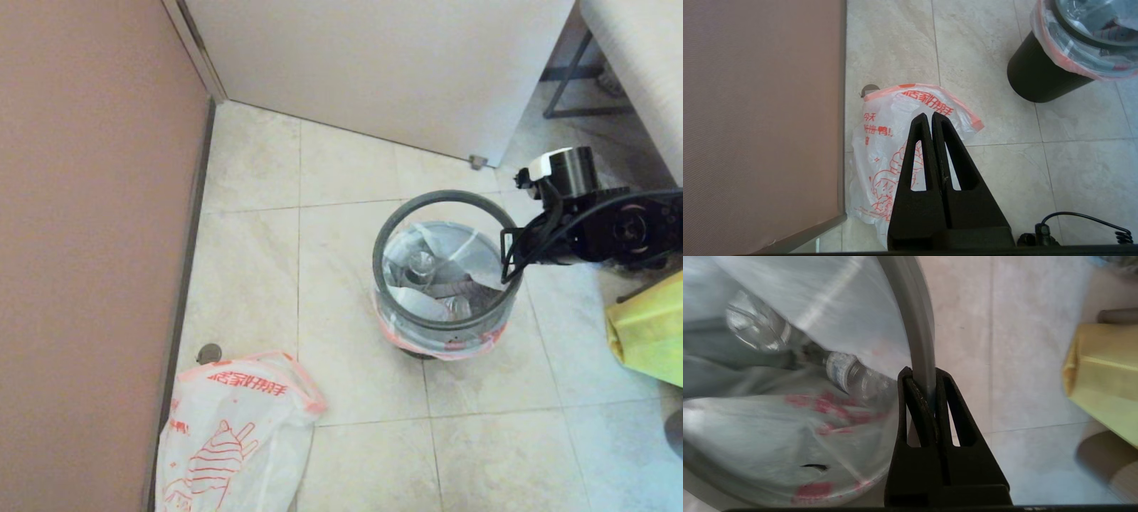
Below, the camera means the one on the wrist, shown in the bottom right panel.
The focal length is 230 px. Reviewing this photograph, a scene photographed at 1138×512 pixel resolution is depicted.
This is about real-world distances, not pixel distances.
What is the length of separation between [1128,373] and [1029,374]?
159 millimetres

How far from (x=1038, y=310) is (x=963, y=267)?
0.567 feet

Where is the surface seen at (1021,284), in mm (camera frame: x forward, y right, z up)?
(428, 214, 191)

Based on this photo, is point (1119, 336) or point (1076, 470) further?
point (1076, 470)

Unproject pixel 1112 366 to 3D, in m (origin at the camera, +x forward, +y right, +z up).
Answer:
(0.373, 0.341, 0.030)

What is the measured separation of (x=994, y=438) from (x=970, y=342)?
0.232 metres

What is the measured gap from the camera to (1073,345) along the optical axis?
0.456 metres

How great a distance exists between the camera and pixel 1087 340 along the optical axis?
41.6cm

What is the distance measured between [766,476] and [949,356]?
0.367 metres

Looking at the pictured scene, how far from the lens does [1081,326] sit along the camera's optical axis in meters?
0.448

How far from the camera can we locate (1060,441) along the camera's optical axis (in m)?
0.538

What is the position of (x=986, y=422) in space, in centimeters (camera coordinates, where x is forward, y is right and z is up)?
(51.3, 17.3, -8.5)

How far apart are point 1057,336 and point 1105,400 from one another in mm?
149

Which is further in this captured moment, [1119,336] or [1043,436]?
[1043,436]

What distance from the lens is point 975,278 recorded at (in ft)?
1.385

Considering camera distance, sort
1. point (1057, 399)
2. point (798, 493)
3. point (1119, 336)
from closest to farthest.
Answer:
point (798, 493) → point (1119, 336) → point (1057, 399)

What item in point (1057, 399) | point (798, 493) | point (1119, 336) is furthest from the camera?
point (1057, 399)

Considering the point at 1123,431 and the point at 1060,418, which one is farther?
the point at 1060,418

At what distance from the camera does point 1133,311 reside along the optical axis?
0.398 meters

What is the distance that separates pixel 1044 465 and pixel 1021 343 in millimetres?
318

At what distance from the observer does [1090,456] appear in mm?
505

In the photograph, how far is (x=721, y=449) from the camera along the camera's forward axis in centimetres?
19.0

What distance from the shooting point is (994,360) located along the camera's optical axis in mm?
473
